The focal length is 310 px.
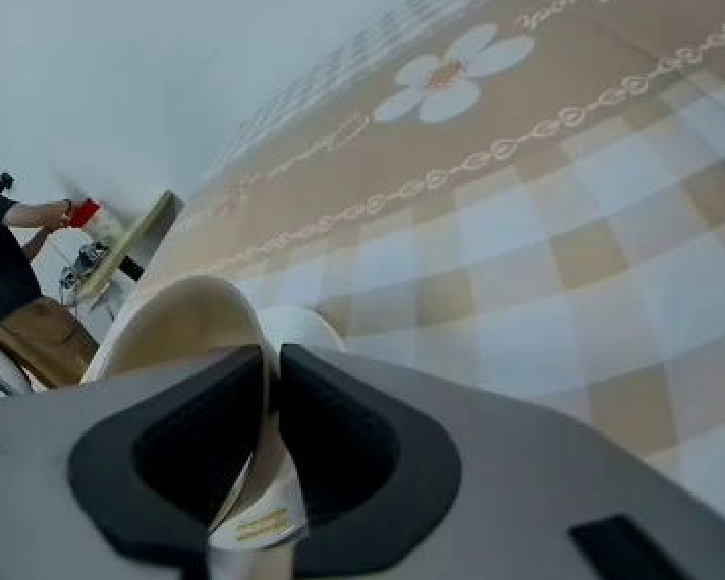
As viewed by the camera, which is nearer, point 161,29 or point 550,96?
point 550,96

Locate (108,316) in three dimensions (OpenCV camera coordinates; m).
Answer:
(-1.852, 0.327, 1.861)

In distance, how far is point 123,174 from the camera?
1.059 m

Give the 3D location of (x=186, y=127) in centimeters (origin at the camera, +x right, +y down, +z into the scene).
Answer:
(-62.0, -56.8, 86.1)

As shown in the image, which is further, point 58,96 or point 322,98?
point 58,96

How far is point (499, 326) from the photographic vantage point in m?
0.151

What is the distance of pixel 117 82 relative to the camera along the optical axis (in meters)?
0.683

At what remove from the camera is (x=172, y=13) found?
51.8cm

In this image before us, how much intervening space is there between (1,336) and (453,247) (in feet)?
5.182

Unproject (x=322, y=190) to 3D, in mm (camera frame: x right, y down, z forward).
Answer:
(-38, -100, 300)

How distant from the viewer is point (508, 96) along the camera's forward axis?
8.39 inches

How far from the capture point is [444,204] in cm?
20.4

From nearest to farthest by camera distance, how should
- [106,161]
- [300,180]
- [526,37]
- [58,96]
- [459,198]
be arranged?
1. [459,198]
2. [526,37]
3. [300,180]
4. [58,96]
5. [106,161]

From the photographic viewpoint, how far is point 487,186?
19.1cm

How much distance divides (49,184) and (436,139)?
6.920 ft

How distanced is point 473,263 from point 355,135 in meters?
0.228

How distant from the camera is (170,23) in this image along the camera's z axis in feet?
1.781

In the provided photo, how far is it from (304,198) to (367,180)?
0.082 m

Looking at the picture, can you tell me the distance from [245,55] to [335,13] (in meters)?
0.296

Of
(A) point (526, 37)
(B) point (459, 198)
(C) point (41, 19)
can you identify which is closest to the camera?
(B) point (459, 198)

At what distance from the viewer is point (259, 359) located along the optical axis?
0.342 feet

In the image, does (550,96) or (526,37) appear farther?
(526,37)

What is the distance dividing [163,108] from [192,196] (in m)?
0.526
